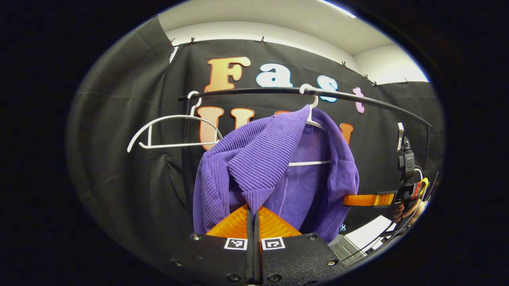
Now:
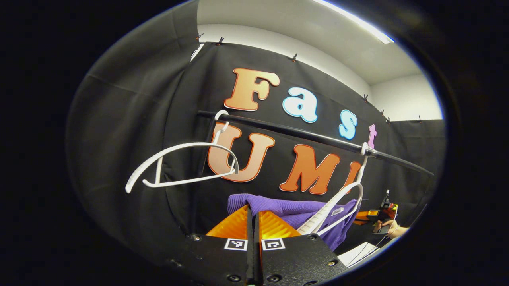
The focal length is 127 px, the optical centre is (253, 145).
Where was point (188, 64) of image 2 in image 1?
[168, 66]
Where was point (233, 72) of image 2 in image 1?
[207, 63]
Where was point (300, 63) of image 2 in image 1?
[268, 43]
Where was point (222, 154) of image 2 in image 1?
[212, 134]
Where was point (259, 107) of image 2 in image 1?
[235, 86]
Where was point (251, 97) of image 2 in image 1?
[226, 80]
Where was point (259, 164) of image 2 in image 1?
hidden
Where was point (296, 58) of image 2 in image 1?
[264, 40]
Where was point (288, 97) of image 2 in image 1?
[261, 73]
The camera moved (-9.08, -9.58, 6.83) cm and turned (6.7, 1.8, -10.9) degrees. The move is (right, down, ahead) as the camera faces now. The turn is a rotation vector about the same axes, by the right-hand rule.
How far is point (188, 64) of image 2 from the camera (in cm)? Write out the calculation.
In image 1: (168, 66)
Lens distortion: too large to triangulate
Estimated depth ≈ 58.3 cm
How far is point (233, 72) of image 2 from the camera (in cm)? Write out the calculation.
In image 1: (207, 63)
Lens distortion: too large to triangulate
Estimated depth ≈ 63.1 cm
